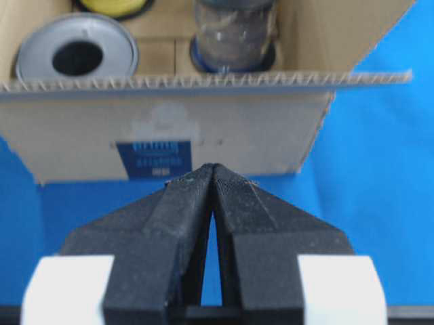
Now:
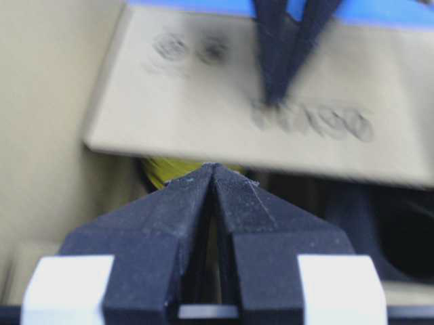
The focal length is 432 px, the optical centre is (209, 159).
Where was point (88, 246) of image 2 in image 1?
on the gripper
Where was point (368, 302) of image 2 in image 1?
on the gripper
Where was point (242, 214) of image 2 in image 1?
on the gripper
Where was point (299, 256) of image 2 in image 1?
on the gripper
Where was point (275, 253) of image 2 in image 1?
on the gripper
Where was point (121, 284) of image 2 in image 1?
on the gripper
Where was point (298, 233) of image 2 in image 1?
on the gripper
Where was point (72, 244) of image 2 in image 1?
on the gripper
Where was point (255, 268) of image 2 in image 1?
on the gripper
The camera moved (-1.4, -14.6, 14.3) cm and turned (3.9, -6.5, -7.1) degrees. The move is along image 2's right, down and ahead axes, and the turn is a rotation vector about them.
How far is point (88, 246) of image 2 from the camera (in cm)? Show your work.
Match in image 1: it moves with the camera, so can't triangulate
Depth ≈ 7.2 cm
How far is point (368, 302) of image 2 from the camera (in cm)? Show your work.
Match in image 1: it moves with the camera, so can't triangulate
Depth ≈ 6.2 cm
